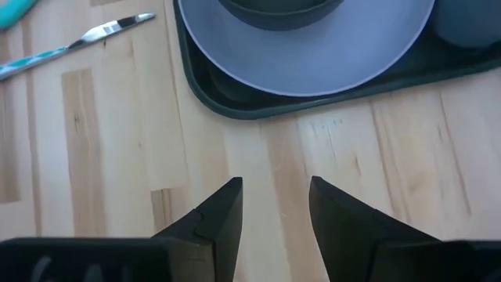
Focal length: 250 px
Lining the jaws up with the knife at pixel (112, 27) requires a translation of 17.3 centimeters left and 7.8 centimeters up.
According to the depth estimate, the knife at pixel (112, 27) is 29.2 centimeters from the camera.
